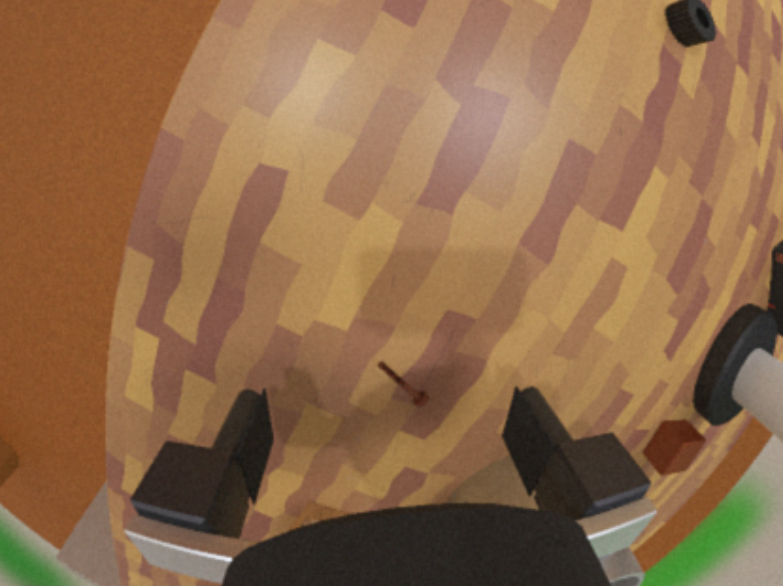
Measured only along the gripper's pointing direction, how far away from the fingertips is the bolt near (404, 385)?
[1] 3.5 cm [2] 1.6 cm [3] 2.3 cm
1
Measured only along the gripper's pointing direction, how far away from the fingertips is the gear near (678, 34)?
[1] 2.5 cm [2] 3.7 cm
2
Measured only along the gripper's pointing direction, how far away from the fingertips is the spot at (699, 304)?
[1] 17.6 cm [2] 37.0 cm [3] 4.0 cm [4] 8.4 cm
3
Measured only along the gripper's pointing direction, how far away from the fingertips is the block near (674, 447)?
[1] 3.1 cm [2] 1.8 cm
2
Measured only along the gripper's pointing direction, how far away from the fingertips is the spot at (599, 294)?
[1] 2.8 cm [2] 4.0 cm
2
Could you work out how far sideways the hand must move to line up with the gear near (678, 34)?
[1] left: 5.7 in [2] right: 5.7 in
2
